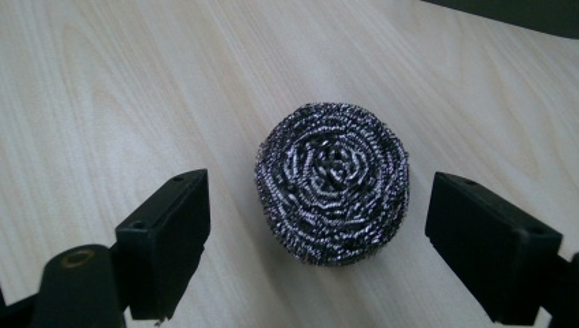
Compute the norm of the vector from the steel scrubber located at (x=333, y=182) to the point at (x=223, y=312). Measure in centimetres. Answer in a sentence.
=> The straight-line distance between the steel scrubber located at (x=333, y=182) and the point at (x=223, y=312) is 7.7 cm.
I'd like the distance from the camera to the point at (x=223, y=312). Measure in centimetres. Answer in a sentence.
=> From the viewpoint of this photo, the point at (x=223, y=312) is 12.8 cm away.
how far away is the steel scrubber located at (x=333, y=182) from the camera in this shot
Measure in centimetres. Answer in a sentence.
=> The image puts the steel scrubber located at (x=333, y=182) at a depth of 10.1 cm.
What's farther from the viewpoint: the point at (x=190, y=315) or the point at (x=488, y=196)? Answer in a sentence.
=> Checking the point at (x=190, y=315) against the point at (x=488, y=196), the farther from the camera turns out to be the point at (x=190, y=315).
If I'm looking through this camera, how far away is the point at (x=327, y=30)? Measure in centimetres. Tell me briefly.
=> The point at (x=327, y=30) is at a depth of 15.9 cm.
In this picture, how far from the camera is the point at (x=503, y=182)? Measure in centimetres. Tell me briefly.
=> The point at (x=503, y=182) is at a depth of 14.2 cm.
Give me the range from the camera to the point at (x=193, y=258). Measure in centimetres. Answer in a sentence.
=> The camera is separated from the point at (x=193, y=258) by 8.3 cm.
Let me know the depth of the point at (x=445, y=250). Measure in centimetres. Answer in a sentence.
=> The estimated depth of the point at (x=445, y=250) from the camera is 8.8 cm.
